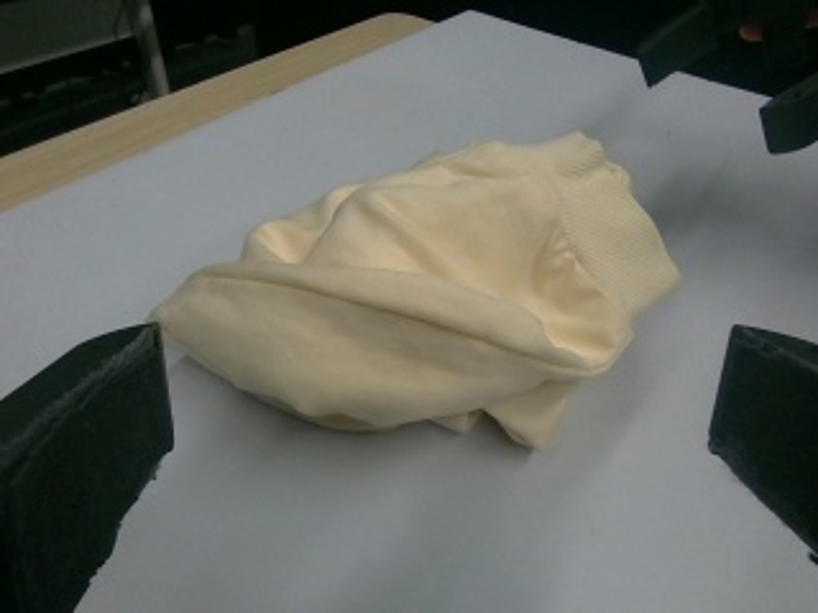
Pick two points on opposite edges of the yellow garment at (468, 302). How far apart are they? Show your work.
Actual size ≈ 16.1 cm
Edge pixels: (267, 399), (647, 217)
Size in the image = √((647 − 267)² + (399 − 217)²) = 421 px
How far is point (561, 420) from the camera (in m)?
0.232
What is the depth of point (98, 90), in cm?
185.1
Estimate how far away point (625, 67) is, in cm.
49.8
